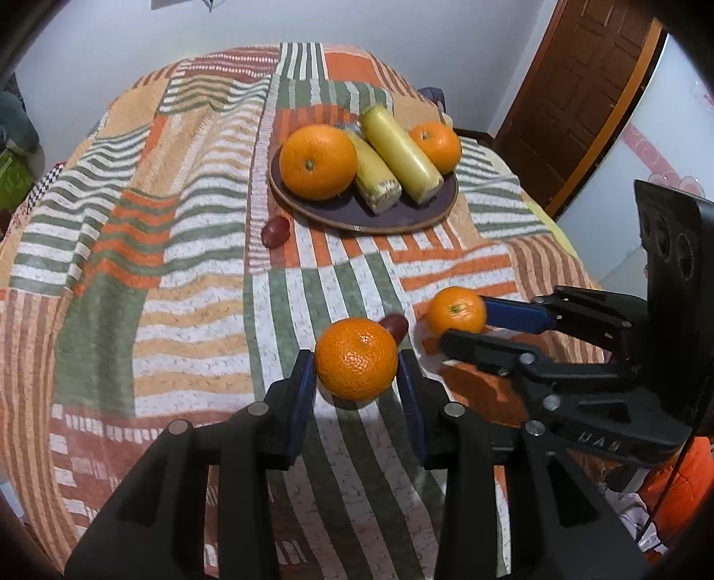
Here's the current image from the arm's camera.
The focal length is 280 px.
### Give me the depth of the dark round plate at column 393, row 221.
22.7 cm.

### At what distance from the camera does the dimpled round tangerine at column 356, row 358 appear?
10.5 cm.

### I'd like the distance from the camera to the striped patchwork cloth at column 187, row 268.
18.1 cm.

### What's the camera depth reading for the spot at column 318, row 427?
13.1 cm.

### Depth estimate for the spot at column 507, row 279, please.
21.8 cm.

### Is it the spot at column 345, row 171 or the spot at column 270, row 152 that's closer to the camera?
The spot at column 345, row 171.

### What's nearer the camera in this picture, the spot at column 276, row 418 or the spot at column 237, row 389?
The spot at column 276, row 418.

